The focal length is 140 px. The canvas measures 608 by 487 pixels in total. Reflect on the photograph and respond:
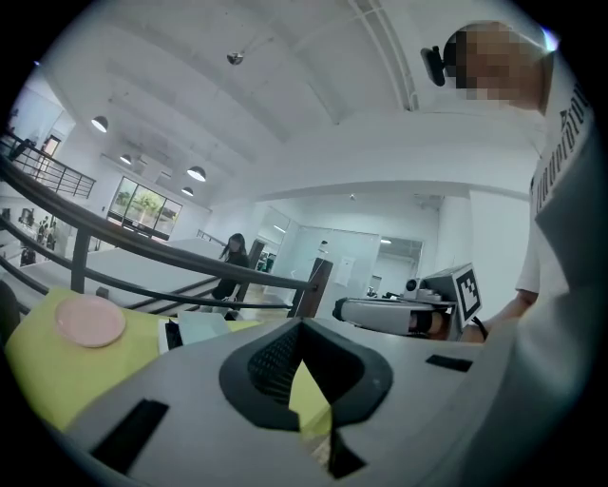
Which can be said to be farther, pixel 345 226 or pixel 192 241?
pixel 345 226

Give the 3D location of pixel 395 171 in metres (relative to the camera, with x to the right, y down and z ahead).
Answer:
(0.920, -0.717, 1.215)

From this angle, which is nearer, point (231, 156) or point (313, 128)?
point (313, 128)

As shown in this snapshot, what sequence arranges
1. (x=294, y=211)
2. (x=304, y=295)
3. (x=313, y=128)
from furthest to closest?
(x=294, y=211), (x=313, y=128), (x=304, y=295)

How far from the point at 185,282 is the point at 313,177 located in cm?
231.2

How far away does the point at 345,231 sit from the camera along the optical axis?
354.8cm

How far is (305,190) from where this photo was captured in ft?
6.655

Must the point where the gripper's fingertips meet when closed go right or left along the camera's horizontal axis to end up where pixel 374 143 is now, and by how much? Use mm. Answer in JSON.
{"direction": "right", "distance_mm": 868}

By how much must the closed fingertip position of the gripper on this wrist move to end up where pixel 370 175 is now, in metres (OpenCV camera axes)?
(0.699, -0.779, 1.274)

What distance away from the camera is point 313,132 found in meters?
2.355

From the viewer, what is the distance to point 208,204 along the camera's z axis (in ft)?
17.991

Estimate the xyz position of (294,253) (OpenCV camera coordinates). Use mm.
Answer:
(-296, 338, 4306)

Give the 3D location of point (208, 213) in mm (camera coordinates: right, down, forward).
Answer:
(-4343, -1305, 5672)

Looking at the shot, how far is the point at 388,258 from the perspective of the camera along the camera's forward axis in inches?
207.32

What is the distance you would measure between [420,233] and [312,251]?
268.3cm

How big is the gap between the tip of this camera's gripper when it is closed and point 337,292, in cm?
335.6

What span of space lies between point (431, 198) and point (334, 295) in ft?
9.817

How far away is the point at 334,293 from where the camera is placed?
3210mm

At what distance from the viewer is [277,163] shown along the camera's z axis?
2.719m

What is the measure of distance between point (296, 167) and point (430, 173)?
1908mm

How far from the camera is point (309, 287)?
4.286 ft

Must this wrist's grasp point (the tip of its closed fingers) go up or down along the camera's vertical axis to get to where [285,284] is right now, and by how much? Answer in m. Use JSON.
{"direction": "down", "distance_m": 0.271}

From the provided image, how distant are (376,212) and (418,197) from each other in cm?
100.8

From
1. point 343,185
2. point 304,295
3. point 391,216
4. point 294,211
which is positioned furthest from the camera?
point 294,211

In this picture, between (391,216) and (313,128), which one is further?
(391,216)

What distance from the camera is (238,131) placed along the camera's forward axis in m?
2.768

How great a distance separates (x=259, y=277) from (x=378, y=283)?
562.5 cm
